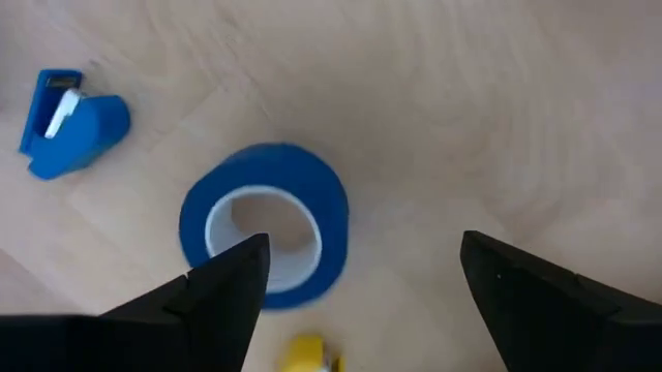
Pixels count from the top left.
What's the depth of the blue tape roll located at (330, 215) in this frame? (Unit: cm) 11.9 centimetres
What's the depth to point (3, 131)? (Unit: cm) 14.0 centimetres
Depth-wise, point (293, 311) or point (53, 169): which comes first? point (53, 169)
Less than 20 centimetres between the lens and point (48, 185)? True or false? true
How distant is point (190, 158) from the blue tape roll located at (330, 215)? (Unit: cm) 6.5 centimetres
